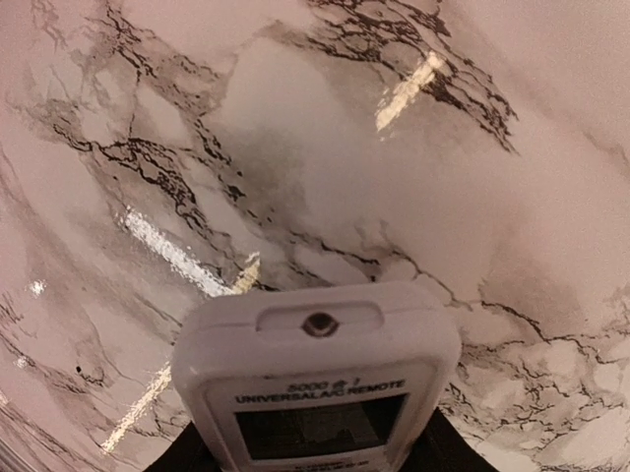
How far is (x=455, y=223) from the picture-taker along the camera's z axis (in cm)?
8.8

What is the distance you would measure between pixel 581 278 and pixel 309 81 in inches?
4.21

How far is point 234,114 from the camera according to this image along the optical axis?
8.6cm

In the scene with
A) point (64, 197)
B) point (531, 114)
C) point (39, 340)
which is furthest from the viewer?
point (39, 340)

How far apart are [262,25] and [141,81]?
0.128 feet

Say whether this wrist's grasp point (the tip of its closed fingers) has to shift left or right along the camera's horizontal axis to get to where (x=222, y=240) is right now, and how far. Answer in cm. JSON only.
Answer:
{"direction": "left", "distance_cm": 2.7}

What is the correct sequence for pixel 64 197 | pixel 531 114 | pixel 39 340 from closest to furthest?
pixel 531 114 < pixel 64 197 < pixel 39 340

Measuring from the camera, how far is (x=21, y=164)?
9.7cm

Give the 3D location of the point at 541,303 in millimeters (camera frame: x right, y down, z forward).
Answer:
(77, 23, 92)

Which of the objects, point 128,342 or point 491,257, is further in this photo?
point 128,342

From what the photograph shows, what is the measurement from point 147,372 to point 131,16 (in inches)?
4.97

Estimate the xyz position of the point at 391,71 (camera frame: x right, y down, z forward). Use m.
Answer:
(0.021, -0.042, 0.079)

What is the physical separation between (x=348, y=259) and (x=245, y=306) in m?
0.040

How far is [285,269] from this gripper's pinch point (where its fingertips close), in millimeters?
42

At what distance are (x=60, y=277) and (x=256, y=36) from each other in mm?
112

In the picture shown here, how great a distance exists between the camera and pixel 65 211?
0.100m

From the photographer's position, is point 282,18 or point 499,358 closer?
point 282,18

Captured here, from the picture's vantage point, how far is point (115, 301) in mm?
107

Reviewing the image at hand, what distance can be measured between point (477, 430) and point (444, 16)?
0.478 ft

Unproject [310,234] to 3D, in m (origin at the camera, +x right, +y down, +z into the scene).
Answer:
(0.001, 0.000, 0.093)

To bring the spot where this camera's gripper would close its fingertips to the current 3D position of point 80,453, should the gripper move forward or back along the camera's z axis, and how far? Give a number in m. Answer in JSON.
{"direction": "forward", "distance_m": 0.055}

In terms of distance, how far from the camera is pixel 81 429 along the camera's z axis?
138 millimetres

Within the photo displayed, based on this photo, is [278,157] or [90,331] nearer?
[278,157]

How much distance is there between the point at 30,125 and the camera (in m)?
0.092

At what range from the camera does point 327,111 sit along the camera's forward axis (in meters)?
0.083

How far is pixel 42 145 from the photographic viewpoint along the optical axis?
0.093 meters

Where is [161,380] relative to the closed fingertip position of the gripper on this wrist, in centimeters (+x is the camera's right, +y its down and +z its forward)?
(-5.9, 0.6, 2.2)
